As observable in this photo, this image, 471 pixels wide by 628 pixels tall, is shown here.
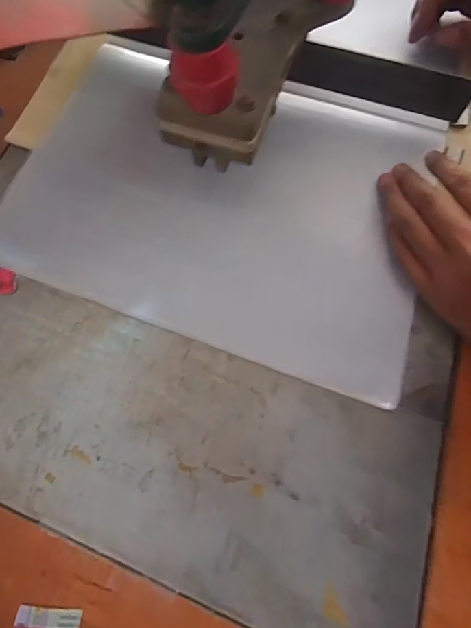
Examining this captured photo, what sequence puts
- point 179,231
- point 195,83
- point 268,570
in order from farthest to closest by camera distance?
point 179,231 > point 268,570 > point 195,83

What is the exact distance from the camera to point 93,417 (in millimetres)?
313

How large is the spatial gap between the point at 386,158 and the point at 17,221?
30.9cm

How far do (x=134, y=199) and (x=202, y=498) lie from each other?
0.213 metres

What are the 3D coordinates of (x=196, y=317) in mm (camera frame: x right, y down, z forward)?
(-29, -6, 319)

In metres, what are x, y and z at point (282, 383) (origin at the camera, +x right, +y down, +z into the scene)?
(0.032, 0.038, 0.311)

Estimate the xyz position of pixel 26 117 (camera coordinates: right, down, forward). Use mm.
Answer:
(-193, -184, 351)

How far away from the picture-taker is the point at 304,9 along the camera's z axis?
24.0cm

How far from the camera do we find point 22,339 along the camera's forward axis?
0.321 meters

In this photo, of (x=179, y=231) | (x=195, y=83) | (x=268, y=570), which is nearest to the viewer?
(x=195, y=83)

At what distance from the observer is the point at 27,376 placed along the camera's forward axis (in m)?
0.317

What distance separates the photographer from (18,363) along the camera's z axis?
1.041 ft

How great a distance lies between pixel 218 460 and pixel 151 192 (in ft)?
0.651

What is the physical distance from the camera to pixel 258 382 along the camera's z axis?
0.312 metres

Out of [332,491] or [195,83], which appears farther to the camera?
[332,491]

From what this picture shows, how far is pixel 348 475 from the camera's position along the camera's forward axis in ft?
0.998

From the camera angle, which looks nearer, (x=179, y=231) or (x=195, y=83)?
(x=195, y=83)

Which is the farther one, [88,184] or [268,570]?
[88,184]

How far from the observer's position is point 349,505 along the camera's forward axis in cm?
30.2

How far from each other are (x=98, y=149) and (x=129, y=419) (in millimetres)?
211

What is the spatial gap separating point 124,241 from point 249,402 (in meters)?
0.150

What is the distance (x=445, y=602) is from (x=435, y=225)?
0.219 metres

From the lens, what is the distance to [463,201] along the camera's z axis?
271 mm
